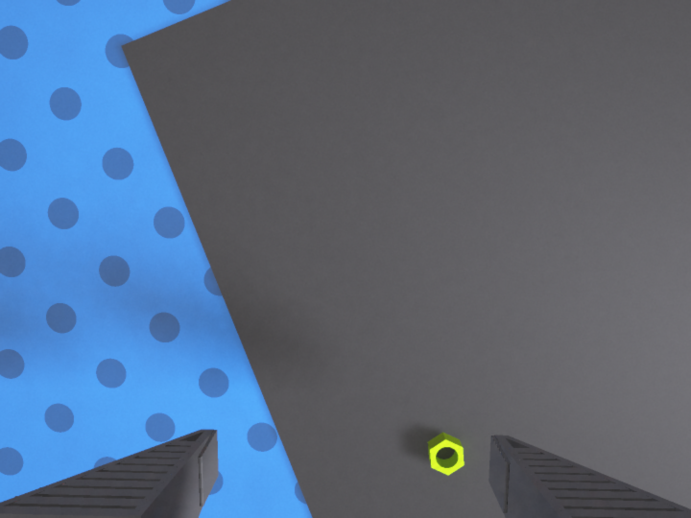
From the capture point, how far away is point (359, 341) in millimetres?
198

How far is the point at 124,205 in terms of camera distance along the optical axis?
196 mm

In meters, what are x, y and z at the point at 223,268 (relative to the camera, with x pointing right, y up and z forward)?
(-0.048, -0.004, 0.197)

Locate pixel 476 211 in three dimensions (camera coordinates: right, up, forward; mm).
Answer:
(50, 18, 191)

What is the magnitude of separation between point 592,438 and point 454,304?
78mm

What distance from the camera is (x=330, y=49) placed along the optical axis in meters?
0.19

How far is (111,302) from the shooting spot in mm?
201

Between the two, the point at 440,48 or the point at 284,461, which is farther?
the point at 284,461

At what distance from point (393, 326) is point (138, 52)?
14.4 cm

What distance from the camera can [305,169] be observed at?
19.1 centimetres

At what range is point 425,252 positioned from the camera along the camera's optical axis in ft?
0.64

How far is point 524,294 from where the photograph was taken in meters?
0.19

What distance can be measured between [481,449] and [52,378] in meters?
0.18

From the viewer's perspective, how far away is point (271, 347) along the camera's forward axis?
200 mm

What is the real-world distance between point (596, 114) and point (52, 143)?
0.21 metres

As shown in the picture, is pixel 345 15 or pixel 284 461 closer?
pixel 345 15
